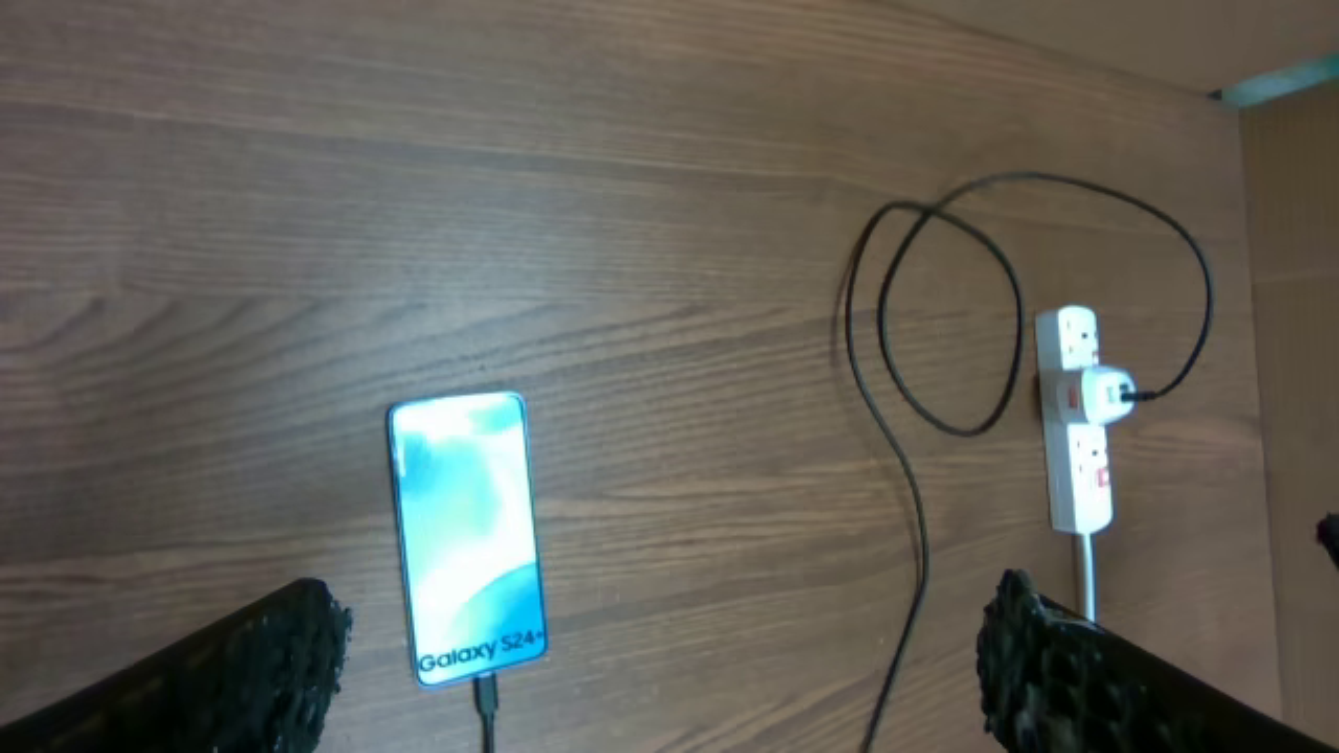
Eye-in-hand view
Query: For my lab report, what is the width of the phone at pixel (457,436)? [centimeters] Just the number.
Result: 7.3
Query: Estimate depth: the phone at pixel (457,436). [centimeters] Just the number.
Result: 38.4
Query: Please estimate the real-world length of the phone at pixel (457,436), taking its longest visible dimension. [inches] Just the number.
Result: 6.2
